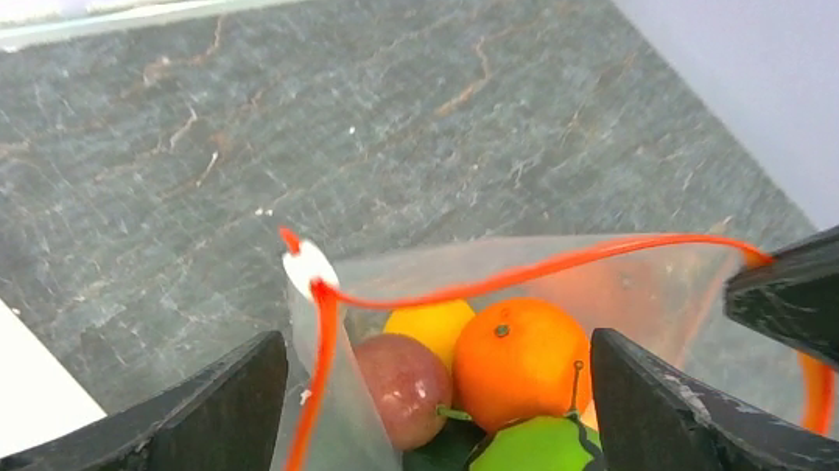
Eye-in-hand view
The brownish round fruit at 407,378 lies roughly 6 in from the fingertips.
